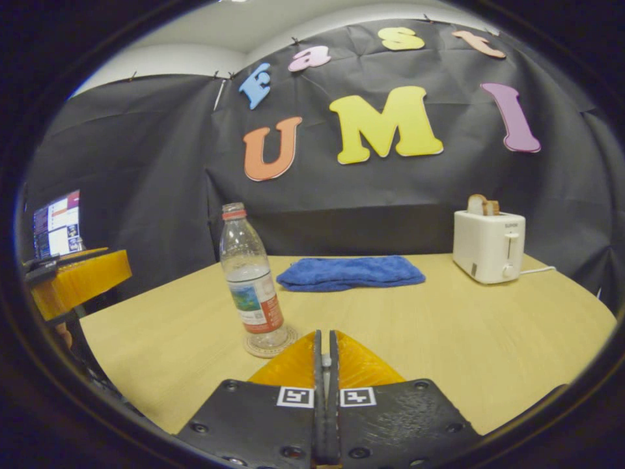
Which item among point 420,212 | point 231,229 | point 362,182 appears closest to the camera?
point 231,229

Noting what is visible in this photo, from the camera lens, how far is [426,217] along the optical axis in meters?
0.579

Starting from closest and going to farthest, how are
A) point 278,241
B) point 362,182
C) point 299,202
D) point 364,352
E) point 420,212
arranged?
point 364,352
point 420,212
point 362,182
point 299,202
point 278,241

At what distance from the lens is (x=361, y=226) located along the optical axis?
2.255 feet

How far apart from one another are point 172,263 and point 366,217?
916 mm

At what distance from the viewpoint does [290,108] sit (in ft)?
2.614

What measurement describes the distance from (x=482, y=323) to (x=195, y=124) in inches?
58.36

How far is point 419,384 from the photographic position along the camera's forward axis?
0.190 ft

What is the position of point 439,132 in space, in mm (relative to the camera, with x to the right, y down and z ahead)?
(395, -374, 496)

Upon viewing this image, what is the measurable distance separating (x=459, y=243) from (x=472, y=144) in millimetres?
357

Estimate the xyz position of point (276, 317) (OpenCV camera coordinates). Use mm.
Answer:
(-48, 120, 245)

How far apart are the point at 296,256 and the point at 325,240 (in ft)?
0.468

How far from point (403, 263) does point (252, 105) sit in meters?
1.149

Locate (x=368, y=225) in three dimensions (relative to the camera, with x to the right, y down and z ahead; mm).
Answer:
(185, -34, 676)

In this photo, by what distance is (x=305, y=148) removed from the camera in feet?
2.504

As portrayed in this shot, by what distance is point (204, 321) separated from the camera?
335 millimetres

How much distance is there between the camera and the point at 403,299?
36.0 centimetres

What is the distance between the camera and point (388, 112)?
57.6cm

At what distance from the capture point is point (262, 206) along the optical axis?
0.867 meters

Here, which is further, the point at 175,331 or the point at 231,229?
the point at 175,331

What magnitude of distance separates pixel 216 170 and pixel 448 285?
111.8 centimetres

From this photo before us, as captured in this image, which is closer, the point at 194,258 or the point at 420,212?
the point at 420,212

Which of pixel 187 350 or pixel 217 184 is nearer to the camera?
pixel 187 350
